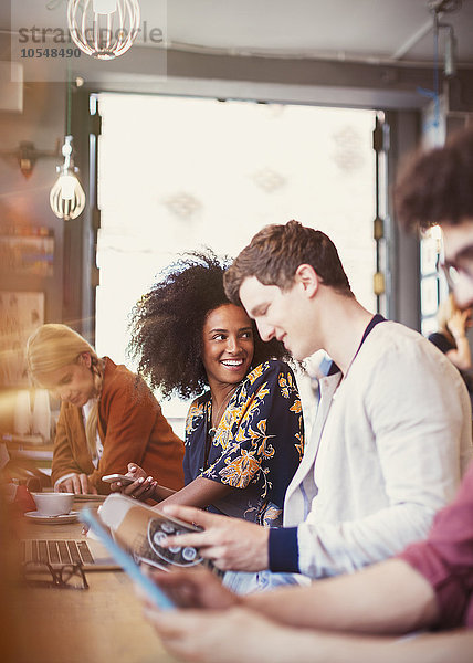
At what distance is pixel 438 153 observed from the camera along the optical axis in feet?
2.75

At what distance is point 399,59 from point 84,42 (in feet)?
7.51

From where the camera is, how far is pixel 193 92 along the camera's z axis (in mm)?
4488

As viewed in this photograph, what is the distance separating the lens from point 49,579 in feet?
4.09

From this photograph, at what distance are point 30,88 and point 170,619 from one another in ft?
9.56

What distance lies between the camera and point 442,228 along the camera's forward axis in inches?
33.3

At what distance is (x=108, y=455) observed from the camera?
2.50 m

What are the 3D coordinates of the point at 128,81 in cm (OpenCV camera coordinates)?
(-63, -147, 427)

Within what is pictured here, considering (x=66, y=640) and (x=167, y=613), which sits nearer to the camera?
(x=167, y=613)

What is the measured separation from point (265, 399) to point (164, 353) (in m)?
0.53

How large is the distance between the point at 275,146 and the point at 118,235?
118cm

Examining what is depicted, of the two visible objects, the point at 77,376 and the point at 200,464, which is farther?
the point at 77,376

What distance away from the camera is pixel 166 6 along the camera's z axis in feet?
12.5

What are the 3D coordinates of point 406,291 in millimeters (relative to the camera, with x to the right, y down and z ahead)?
(1114, -265, 4785)

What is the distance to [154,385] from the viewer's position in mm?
2303

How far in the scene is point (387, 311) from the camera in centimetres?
479

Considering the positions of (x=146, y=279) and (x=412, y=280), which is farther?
(x=412, y=280)

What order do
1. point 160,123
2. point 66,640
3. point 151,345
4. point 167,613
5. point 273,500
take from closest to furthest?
point 167,613, point 66,640, point 273,500, point 151,345, point 160,123

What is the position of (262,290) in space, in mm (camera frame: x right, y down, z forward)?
(48, -77, 1351)

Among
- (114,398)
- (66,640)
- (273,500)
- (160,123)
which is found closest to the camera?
(66,640)

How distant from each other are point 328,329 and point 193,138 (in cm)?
346

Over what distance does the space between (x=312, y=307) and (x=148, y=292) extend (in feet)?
3.55

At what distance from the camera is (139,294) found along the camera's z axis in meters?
2.53
